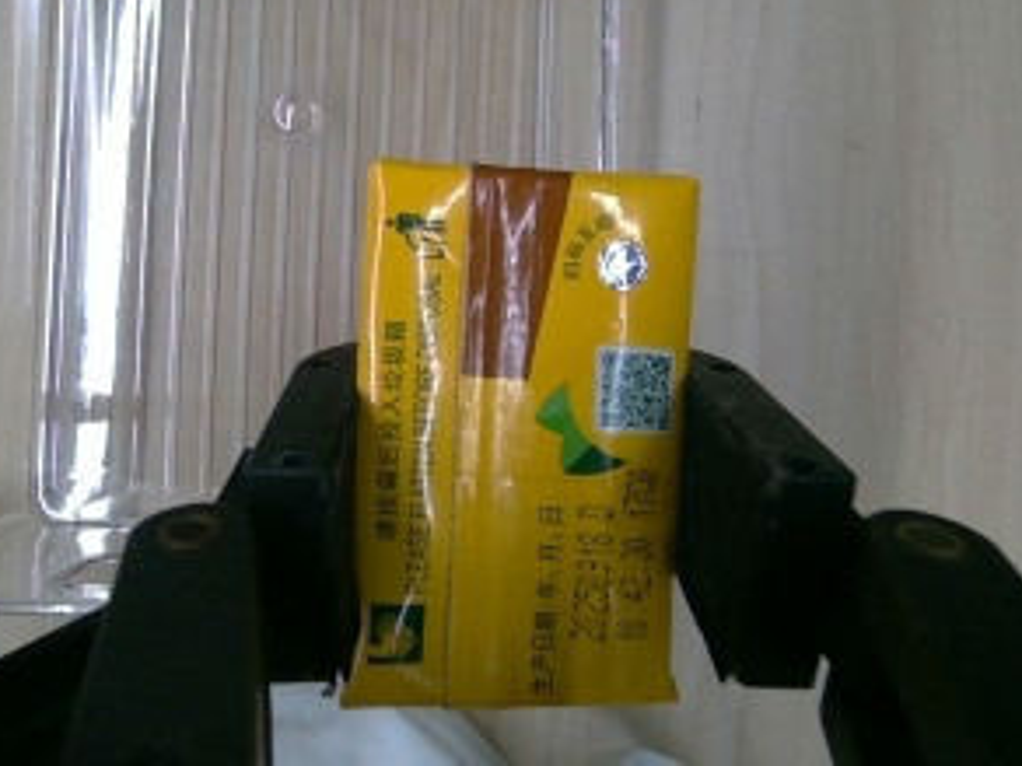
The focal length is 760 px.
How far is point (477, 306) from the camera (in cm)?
7.4
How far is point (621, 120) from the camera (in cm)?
24.3
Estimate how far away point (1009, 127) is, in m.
0.250
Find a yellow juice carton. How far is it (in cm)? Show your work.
Pixel: (526, 264)
Edges: (507, 705), (533, 174)
Size in the image = sqrt((533 - 507)^2 + (705 - 174)^2) = 532 px
Physical size ≈ 5.3 cm
Distance = focal length * physical size / size in the image = 760 * 5.3 / 532 = 7.6 cm
